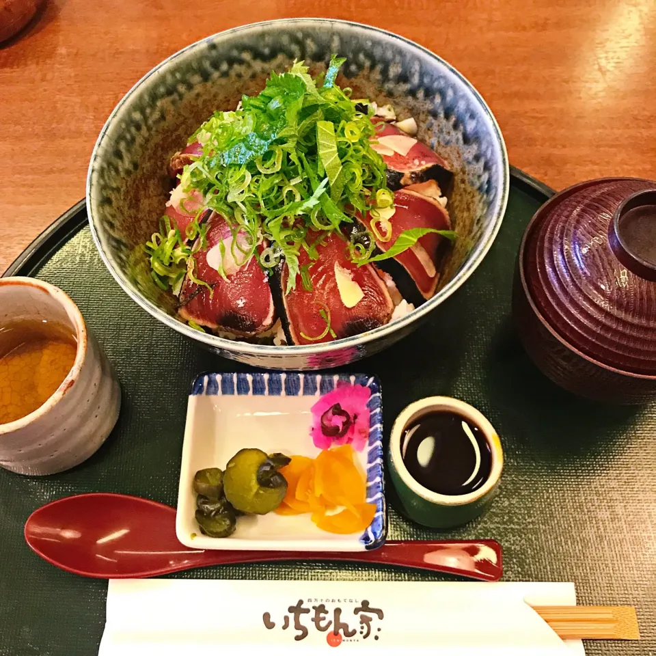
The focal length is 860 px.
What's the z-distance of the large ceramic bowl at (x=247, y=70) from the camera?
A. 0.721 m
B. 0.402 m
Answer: B
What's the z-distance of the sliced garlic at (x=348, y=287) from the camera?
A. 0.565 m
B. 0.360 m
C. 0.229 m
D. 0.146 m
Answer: B
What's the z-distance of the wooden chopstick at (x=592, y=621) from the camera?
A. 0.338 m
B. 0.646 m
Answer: A
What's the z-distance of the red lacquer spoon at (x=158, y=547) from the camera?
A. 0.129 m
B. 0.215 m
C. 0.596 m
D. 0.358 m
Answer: D
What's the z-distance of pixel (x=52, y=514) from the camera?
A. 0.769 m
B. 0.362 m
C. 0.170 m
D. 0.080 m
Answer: B
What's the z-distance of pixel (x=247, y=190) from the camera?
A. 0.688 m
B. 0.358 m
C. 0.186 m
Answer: B
